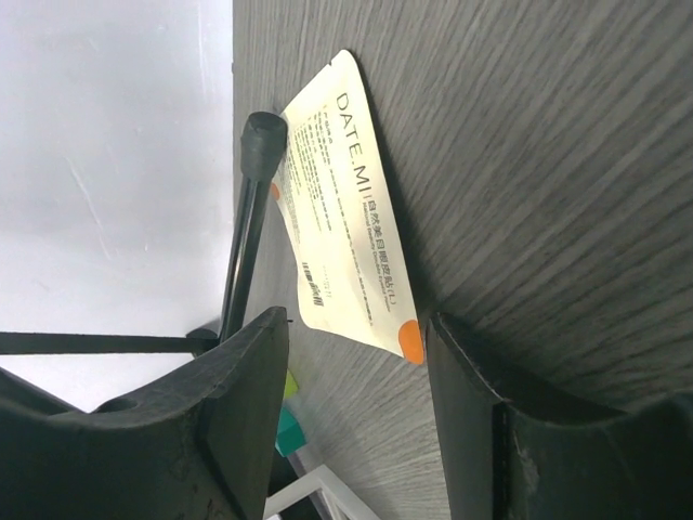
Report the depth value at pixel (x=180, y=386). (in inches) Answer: The depth is 3.4 in.
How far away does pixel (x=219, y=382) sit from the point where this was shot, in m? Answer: I'd say 0.087 m.
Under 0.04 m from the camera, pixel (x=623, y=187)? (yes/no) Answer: No.
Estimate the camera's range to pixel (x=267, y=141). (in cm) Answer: 19.3 cm.
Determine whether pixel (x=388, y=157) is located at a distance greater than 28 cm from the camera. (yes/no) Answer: No.
